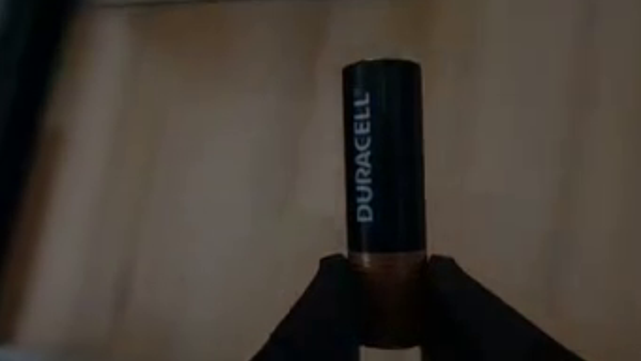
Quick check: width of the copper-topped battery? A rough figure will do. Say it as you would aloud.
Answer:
thirteen millimetres
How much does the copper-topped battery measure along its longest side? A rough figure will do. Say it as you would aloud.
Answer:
forty-seven millimetres
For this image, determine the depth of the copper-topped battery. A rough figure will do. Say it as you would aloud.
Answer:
one hundred two millimetres
